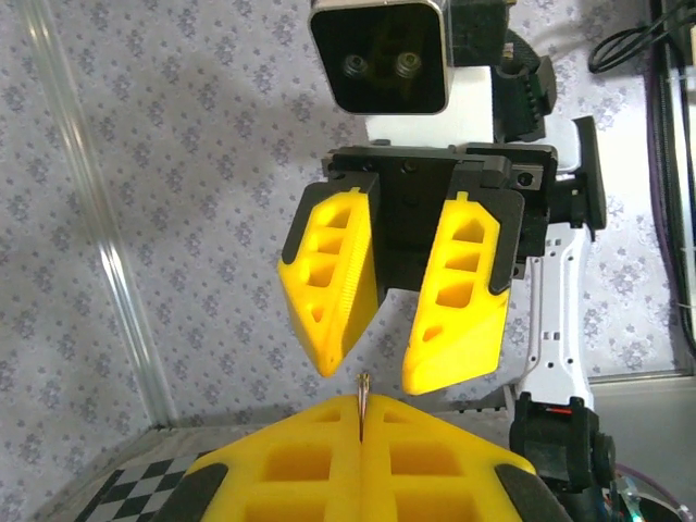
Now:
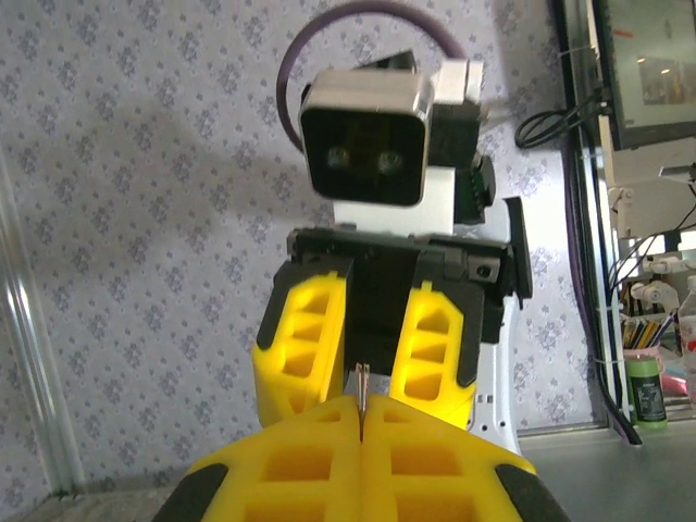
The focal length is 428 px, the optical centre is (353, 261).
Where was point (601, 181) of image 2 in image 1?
[692, 106]
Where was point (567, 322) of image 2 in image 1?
[646, 265]
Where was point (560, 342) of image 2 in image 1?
[638, 286]
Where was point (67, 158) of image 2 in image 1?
[141, 123]
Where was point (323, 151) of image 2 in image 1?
moved
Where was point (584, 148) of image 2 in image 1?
[672, 69]
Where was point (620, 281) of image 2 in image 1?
out of view
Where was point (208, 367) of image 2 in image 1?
[278, 315]
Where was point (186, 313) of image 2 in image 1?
[256, 266]
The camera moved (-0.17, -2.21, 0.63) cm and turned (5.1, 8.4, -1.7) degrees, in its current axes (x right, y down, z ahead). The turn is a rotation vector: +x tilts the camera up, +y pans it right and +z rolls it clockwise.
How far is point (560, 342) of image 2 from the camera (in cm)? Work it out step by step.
Same point in image 1: (638, 286)
Lens distortion: small
Corrected for the turn = (638, 286) rotated by (-5.1, -8.4, 1.7) degrees = (556, 328)
Disparity in y = 328 - 342 = -14 px
Pixels from centre = 328 - 261 = 67 px
Depth = (focal length * move down - pixels from centre * move ahead) / disparity = (428 * (-2.21) - 67 * 0.63) / (-14) = (-945.88 - 42.21) / (-14) = -988.09 / (-14) = 70.6 cm
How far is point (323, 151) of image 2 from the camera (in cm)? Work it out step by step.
Same point in image 1: it moved, so can't triangulate
Depth: about 14.9 cm
